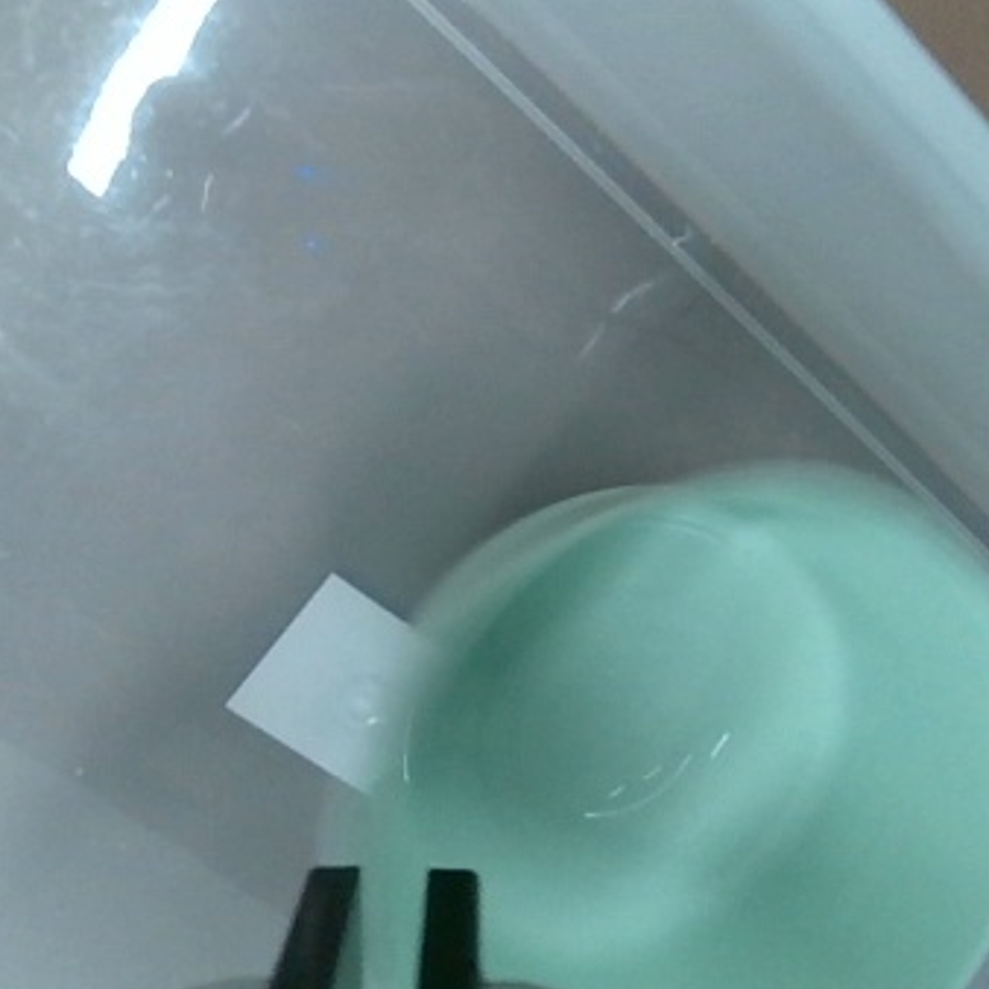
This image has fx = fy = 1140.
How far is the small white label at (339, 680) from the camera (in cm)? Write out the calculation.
Actual size ≈ 3.2 cm
Edges: (294, 749), (384, 613)
Size in pixels = sqrt((384 - 294)^2 + (749 - 613)^2) = 163 px
Depth = focal length * actual size / size in pixels = 1140 * 3.2 / 163 = 22.4 cm
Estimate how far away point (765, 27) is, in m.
0.19
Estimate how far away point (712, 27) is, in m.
0.19
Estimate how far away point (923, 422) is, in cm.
21.3
